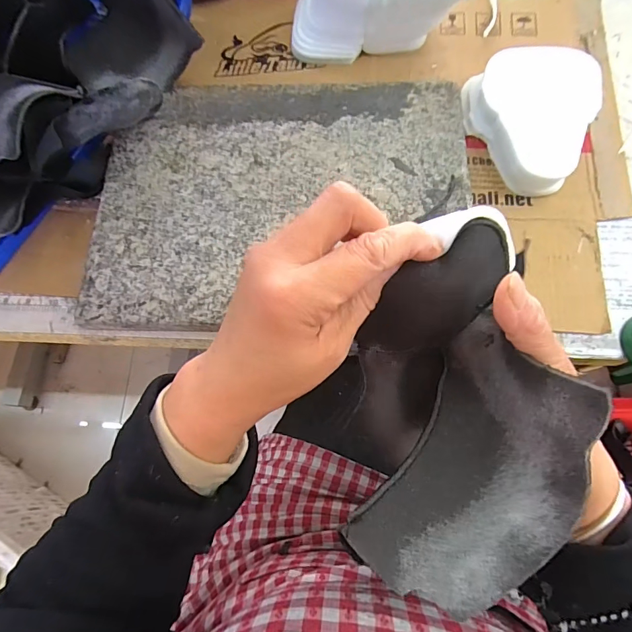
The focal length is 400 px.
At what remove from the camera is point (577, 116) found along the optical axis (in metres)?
0.41

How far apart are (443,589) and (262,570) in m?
0.17

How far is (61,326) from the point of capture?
426 millimetres

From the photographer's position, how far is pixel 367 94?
0.46 metres

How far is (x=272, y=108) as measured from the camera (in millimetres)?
464

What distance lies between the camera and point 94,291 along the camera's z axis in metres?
0.41

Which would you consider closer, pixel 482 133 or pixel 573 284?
pixel 573 284

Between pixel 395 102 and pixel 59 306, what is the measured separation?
437 mm

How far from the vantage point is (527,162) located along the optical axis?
0.41 metres

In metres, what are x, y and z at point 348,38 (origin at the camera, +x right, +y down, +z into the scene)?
(0.040, -0.338, 0.485)

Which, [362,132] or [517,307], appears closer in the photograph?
[517,307]

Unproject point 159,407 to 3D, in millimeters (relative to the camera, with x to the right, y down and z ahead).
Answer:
(-92, 54, 235)

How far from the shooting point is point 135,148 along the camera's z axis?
1.499 feet

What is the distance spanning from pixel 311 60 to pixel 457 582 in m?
0.56

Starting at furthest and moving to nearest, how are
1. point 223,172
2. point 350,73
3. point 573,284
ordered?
1. point 350,73
2. point 223,172
3. point 573,284

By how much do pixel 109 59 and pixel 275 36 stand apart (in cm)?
21.5

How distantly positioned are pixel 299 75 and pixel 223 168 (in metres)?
0.17

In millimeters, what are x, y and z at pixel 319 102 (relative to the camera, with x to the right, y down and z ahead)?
(4, -247, 462)

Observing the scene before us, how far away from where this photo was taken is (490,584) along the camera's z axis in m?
0.20

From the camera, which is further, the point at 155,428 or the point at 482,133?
the point at 482,133

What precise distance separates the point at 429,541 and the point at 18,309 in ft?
1.50

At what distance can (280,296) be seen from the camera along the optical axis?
174mm

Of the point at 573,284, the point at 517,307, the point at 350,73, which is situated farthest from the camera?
the point at 350,73
